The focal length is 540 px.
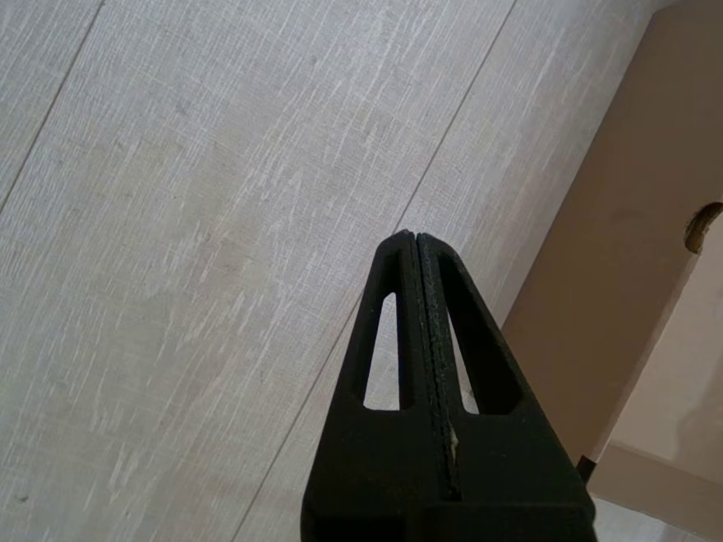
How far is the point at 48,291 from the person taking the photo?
0.968 ft

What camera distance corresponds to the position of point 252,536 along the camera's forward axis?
0.350 m

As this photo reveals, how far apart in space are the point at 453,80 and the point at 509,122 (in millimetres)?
47

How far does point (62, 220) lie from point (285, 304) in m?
0.131

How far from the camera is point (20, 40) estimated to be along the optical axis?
0.890ft

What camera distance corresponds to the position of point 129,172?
295 mm

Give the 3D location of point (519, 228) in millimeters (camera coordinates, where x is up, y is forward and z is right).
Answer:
(29, 360, 107)

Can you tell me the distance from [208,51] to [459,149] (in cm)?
15.9

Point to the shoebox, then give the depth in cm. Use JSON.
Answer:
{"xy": [632, 242], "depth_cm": 29.3}

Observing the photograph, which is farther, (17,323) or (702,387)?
(702,387)

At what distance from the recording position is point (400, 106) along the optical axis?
325mm

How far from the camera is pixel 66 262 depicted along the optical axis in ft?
0.969

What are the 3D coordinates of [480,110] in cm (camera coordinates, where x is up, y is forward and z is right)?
(10.2, 33.8, 7.5)

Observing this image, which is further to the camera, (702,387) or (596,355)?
(702,387)

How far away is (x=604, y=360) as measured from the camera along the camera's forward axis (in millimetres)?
282

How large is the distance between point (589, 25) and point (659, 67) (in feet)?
0.174

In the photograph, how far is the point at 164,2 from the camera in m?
0.284
